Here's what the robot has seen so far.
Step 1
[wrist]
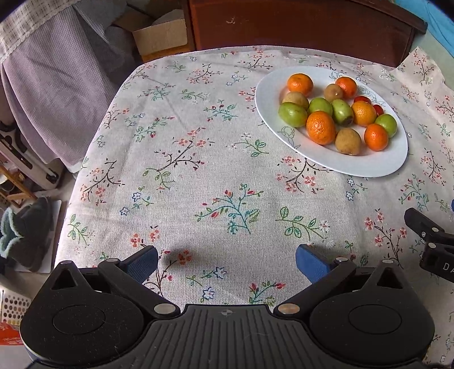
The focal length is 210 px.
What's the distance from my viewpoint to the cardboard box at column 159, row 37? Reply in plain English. It's about 35.7 cm away.
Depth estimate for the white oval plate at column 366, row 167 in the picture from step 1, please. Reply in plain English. The white oval plate at column 366, row 167 in the picture from step 1 sits about 17.4 cm away.
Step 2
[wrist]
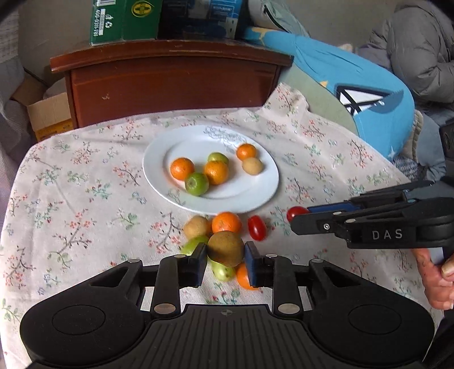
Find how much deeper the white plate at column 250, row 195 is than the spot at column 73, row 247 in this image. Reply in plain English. My estimate is 9.4 cm.
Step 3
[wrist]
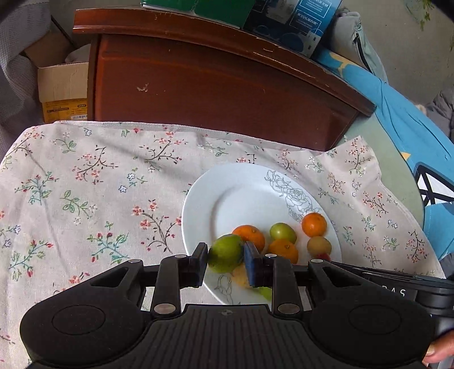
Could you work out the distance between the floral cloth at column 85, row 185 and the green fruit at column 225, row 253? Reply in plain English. About 16.4 cm.
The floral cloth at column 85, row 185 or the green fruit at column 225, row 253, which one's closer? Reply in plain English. The green fruit is the nearer one.
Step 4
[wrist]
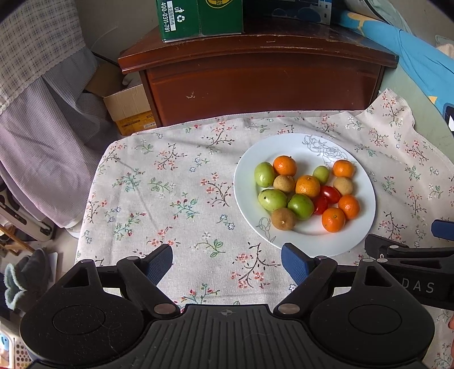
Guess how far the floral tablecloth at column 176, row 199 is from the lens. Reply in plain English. Roughly 28.8 cm.
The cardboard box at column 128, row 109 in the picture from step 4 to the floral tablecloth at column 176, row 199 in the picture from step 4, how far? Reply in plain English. They're about 30.0 cm apart.
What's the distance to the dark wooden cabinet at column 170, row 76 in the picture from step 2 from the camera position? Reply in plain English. 33.5 cm from the camera.
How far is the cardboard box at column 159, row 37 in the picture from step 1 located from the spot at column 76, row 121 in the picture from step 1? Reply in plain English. Just about 28.1 cm.
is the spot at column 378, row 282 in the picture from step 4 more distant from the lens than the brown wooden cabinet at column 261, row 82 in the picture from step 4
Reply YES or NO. NO.
